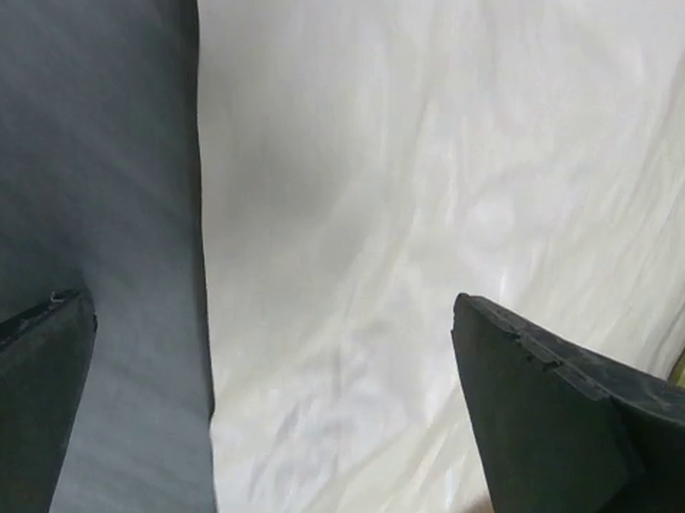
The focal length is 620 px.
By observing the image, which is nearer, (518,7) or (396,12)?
(396,12)

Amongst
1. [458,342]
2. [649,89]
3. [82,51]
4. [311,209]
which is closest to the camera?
[82,51]

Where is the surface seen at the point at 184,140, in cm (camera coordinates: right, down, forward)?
(-3.8, -2.8, 14.4)

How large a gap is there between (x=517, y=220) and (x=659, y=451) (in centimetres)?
15.5

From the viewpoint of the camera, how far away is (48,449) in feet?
0.388

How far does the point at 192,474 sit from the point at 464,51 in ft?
0.482

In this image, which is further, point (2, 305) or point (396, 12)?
point (396, 12)

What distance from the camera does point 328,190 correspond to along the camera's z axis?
0.567 feet

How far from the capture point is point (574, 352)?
108 mm

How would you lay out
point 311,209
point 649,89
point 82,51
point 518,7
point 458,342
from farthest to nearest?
point 649,89
point 518,7
point 311,209
point 458,342
point 82,51

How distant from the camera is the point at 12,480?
103mm

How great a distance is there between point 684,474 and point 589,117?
18.2 cm

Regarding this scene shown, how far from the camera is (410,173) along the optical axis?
0.189 m

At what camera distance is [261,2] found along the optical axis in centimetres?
14.4

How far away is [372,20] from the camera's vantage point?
0.164 m

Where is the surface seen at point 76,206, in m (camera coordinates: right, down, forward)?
(-0.060, -0.011, 0.134)

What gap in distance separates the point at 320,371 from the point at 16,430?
0.334 feet

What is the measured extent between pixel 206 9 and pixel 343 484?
0.159 metres

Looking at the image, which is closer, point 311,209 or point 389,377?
point 311,209

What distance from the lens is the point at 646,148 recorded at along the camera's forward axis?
25.5cm

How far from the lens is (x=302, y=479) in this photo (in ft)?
0.668

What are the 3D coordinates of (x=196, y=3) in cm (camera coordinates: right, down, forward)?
(-3.3, -5.7, 13.5)

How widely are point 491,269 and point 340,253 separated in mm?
67
